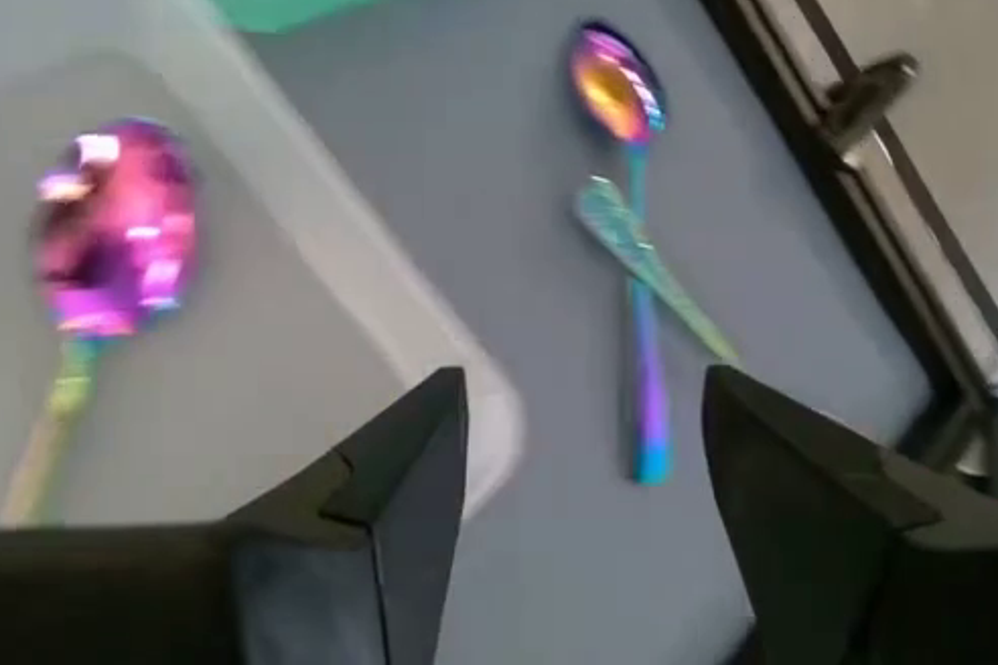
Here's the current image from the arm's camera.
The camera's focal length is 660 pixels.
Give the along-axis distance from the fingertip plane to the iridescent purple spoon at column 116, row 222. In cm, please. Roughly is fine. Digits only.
9
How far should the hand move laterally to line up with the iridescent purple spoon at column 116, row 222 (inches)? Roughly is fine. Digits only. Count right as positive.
-5
